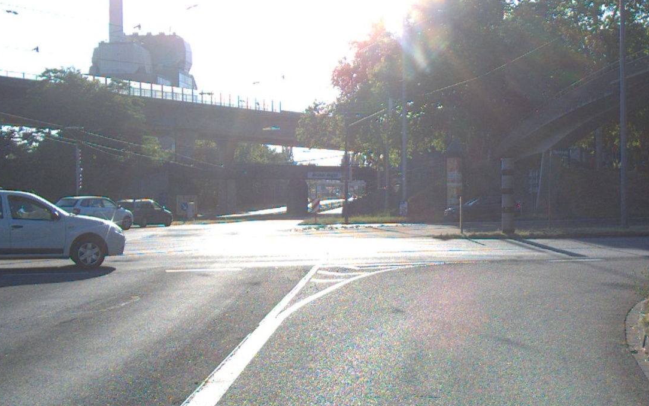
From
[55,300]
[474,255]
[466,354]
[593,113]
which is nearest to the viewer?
[466,354]

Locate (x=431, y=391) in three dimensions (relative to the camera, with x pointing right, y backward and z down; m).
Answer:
(0.84, -7.56, 1.41)

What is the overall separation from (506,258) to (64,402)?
53.5 ft

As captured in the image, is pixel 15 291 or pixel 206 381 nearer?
pixel 206 381

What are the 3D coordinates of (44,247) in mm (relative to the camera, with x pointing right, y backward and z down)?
(-5472, -19600, 819)

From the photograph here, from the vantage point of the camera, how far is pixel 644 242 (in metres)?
28.4

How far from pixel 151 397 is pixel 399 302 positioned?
6.77m

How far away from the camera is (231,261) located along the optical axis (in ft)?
71.1

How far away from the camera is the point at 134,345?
9.99m

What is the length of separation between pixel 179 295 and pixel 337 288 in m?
2.47

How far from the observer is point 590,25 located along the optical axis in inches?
2805

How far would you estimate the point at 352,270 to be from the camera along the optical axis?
62.8ft

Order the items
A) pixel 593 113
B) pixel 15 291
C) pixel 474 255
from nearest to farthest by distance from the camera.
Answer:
1. pixel 15 291
2. pixel 474 255
3. pixel 593 113

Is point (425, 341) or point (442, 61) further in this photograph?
point (442, 61)

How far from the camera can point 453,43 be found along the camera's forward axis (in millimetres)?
77654

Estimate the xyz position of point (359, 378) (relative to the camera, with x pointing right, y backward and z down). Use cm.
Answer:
(29, -802, 139)

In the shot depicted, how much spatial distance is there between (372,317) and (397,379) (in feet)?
13.4

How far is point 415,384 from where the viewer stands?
25.5 feet

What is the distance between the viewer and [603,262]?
2119cm

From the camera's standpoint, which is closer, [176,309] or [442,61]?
[176,309]

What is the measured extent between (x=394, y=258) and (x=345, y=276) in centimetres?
492

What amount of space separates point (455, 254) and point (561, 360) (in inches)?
568

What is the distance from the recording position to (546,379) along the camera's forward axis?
809 cm
